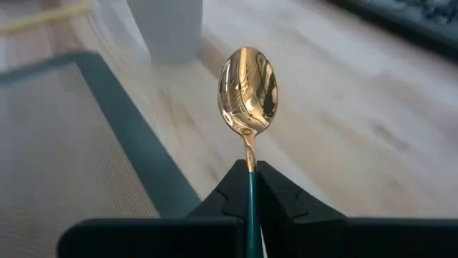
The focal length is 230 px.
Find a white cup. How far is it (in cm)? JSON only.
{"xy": [167, 18], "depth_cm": 19.7}
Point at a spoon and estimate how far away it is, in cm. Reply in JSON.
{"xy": [247, 88], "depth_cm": 12.1}
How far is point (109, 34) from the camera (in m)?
0.293
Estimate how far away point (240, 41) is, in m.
0.281
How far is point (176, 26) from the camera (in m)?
0.204
